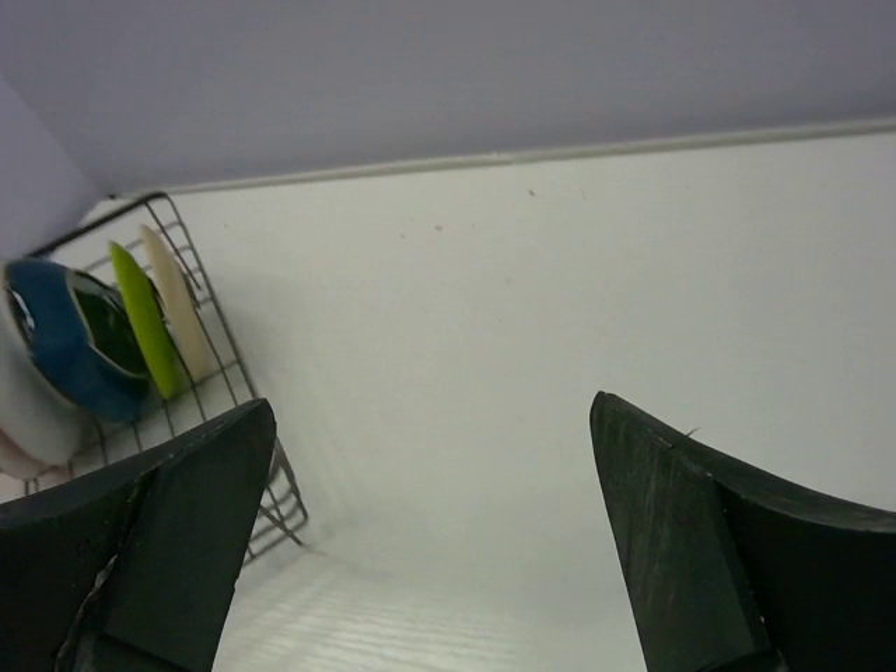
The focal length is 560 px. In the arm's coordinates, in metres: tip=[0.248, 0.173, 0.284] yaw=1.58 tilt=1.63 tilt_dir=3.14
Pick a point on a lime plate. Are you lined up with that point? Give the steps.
Lime plate: pixel (144, 322)
Going straight down, the gripper lands at: (549, 652)
Error right in the picture: about -0.275 m
Error up in the picture: about 0.222 m
Picture right, in the arm's axes = (cos(yaw), sin(yaw)) = (cos(1.58), sin(1.58)) = (-0.009, 1.000)
Picture up, in the arm's axes = (-sin(yaw), cos(yaw)) = (-1.000, -0.009)
Move = error right * picture right + error up * picture up = -0.275 * (-0.009, 1.000) + 0.222 * (-1.000, -0.009) = (-0.220, -0.277) m
Target = tip + move = (0.248, 0.173) + (-0.220, -0.277) = (0.028, -0.104) m
Length of the move = sqrt((-0.220)^2 + (-0.277)^2) = 0.354 m
Lined up (within 0.02 m)? 0.354 >= 0.02, so no
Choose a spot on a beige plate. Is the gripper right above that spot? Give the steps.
Beige plate: pixel (179, 315)
Going straight down, the gripper lands at: (549, 652)
Error right in the picture: about -0.256 m
Error up in the picture: about 0.234 m
Picture right, in the arm's axes = (cos(yaw), sin(yaw)) = (cos(1.58), sin(1.58)) = (-0.009, 1.000)
Picture up, in the arm's axes = (-sin(yaw), cos(yaw)) = (-1.000, -0.009)
Move = error right * picture right + error up * picture up = -0.256 * (-0.009, 1.000) + 0.234 * (-1.000, -0.009) = (-0.232, -0.258) m
Target = tip + move = (0.248, 0.173) + (-0.232, -0.258) = (0.016, -0.085) m
Length of the move = sqrt((-0.232)^2 + (-0.258)^2) = 0.347 m
Lined up (within 0.02 m)? 0.347 >= 0.02, so no
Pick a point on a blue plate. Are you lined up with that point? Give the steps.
Blue plate: pixel (70, 343)
Going straight down, the gripper lands at: (549, 652)
Error right in the picture: about -0.320 m
Error up in the picture: about 0.197 m
Picture right, in the arm's axes = (cos(yaw), sin(yaw)) = (cos(1.58), sin(1.58)) = (-0.009, 1.000)
Picture up, in the arm's axes = (-sin(yaw), cos(yaw)) = (-1.000, -0.009)
Move = error right * picture right + error up * picture up = -0.320 * (-0.009, 1.000) + 0.197 * (-1.000, -0.009) = (-0.194, -0.322) m
Target = tip + move = (0.248, 0.173) + (-0.194, -0.322) = (0.054, -0.149) m
Length of the move = sqrt((-0.194)^2 + (-0.322)^2) = 0.376 m
Lined up (within 0.02 m)? 0.376 >= 0.02, so no
